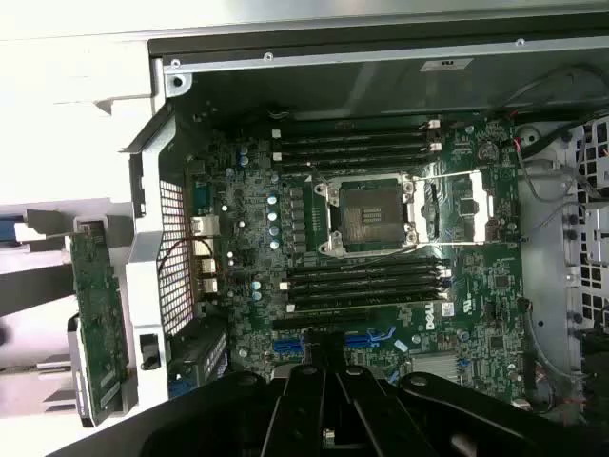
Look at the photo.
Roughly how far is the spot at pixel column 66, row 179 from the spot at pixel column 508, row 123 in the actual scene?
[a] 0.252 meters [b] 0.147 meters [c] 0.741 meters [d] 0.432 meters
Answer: d
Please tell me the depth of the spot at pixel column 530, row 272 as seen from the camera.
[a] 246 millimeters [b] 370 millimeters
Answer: b
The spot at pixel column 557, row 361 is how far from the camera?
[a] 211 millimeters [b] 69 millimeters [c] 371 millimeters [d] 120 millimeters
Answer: c
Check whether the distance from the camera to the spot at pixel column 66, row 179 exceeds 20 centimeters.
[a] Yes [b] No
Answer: a
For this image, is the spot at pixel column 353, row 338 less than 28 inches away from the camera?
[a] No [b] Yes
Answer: b
